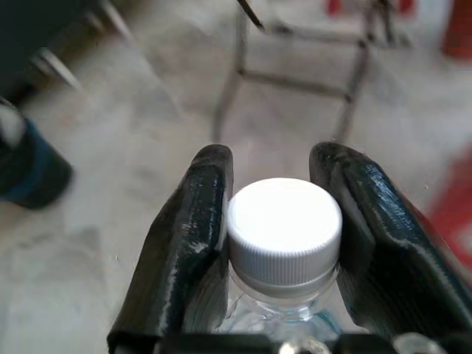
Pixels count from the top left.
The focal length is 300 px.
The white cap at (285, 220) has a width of 0.9 inches.
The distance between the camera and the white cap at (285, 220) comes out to 2.6 inches.
